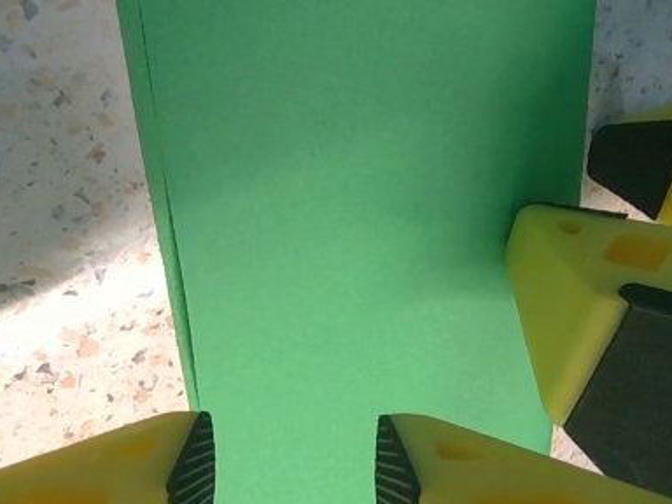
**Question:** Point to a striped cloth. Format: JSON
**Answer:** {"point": null}

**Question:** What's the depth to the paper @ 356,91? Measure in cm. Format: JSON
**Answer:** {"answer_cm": 12.7}

